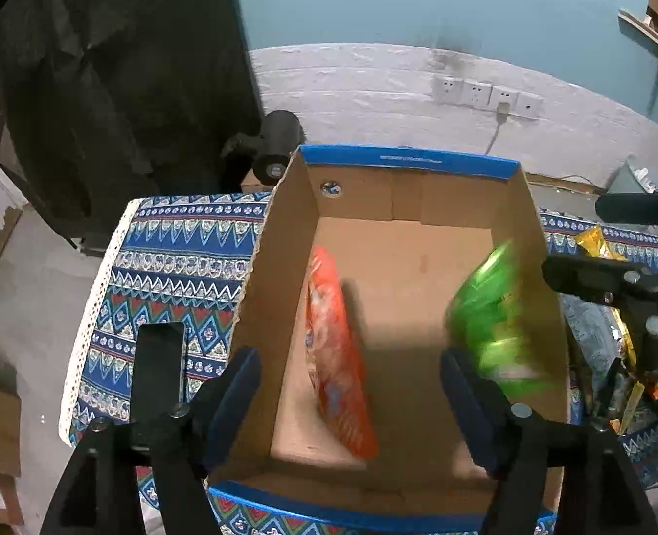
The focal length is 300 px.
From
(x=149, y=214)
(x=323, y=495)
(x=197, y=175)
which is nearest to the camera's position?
(x=323, y=495)

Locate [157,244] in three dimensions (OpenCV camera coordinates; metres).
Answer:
(-0.239, -0.031, 0.369)

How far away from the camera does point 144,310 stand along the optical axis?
338 millimetres

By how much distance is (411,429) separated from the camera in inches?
9.47

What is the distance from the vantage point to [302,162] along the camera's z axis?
29.4cm

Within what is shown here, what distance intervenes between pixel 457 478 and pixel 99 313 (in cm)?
47.5

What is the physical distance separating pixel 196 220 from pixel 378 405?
1.055 feet

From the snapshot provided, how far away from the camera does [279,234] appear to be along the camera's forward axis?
26.2 cm

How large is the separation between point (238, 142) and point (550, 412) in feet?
2.636

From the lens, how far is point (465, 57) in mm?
581

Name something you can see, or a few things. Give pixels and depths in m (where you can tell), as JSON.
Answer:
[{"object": "open cardboard box", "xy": [415, 168], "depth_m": 0.275}, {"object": "green snack bag", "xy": [493, 327]}, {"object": "orange snack bag", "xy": [336, 351], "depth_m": 0.184}, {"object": "cloth", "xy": [165, 273], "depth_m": 0.356}]

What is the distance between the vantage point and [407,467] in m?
0.222

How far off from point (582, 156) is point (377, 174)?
0.968 meters

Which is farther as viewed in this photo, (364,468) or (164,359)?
(164,359)

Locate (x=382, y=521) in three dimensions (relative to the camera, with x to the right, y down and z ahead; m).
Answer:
(0.028, 0.149, 0.127)

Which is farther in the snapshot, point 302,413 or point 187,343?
point 187,343

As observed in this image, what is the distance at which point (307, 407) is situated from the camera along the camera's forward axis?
26.3cm

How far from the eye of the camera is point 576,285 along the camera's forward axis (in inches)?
3.75
